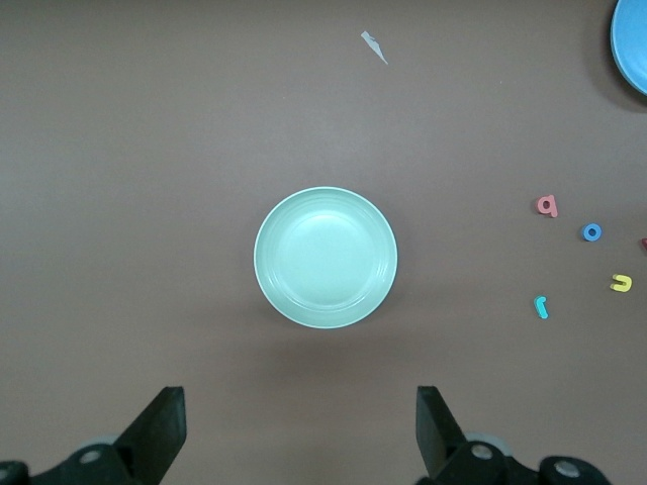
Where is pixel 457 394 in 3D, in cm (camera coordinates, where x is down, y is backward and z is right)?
(22.1, -58.2, 19.5)

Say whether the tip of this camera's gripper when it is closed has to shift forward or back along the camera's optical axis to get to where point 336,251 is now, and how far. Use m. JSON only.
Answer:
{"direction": "forward", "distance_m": 0.392}

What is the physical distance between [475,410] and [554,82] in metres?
0.485

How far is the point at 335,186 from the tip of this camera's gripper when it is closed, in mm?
418

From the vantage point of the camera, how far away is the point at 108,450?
0.107 metres

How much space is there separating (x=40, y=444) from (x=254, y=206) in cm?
49.3

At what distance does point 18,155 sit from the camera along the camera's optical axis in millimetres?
554

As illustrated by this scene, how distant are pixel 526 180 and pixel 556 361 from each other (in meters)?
0.271

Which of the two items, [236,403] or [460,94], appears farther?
[236,403]

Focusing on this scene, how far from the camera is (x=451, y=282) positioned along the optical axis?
0.566 m

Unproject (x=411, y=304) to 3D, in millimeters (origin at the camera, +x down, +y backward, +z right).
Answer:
(84, -570, 124)

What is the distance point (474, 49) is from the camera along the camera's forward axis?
0.534 metres

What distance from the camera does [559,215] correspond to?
555 mm

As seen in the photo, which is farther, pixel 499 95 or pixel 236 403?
pixel 236 403

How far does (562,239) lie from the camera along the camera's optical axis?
0.558m

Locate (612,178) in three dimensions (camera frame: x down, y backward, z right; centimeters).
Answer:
(-9.7, -54.9, 40.4)

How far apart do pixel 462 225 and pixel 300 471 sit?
44.3 cm

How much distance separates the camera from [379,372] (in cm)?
57.9

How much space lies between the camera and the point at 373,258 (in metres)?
0.553

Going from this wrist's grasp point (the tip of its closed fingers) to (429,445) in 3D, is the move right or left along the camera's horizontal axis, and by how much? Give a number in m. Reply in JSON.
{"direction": "right", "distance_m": 0.045}

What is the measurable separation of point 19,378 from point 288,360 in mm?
407

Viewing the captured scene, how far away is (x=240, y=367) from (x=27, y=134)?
0.450 metres

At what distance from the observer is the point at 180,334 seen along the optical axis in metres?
0.577

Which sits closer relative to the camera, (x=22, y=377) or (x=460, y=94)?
(x=460, y=94)

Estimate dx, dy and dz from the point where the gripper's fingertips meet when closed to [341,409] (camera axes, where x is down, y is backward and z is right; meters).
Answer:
(0.182, -0.422, 0.032)
